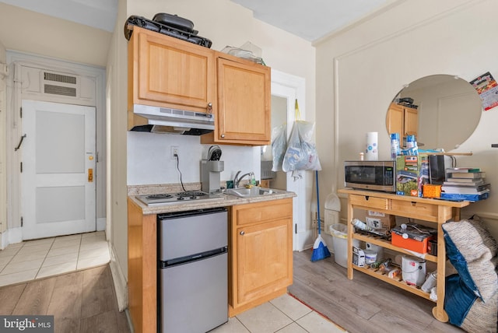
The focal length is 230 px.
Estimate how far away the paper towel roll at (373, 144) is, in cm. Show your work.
Edges: (372, 132), (372, 160)
Physical size ≈ 28.8 cm
Apparent size = 160 - 132 = 28 px
Distance = focal length × physical size / apparent size = 230 × 28.8 / 28 = 236.6 cm
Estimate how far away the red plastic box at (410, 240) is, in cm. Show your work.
Edges: (390, 232), (436, 243)
Physical size ≈ 39.4 cm
Apparent size = √((436 - 390)² + (243 - 232)²) = 47 px
Distance = focal length × physical size / apparent size = 230 × 39.4 / 47 = 192.8 cm
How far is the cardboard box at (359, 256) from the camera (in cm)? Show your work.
Edges: (358, 248), (358, 267)
Physical size ≈ 18.8 cm
Apparent size = 267 - 248 = 19 px
Distance = focal length × physical size / apparent size = 230 × 18.8 / 19 = 227.6 cm
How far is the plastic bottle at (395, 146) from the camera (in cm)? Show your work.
Edges: (395, 132), (395, 159)
Physical size ≈ 24.7 cm
Apparent size = 159 - 132 = 27 px
Distance = focal length × physical size / apparent size = 230 × 24.7 / 27 = 210.4 cm
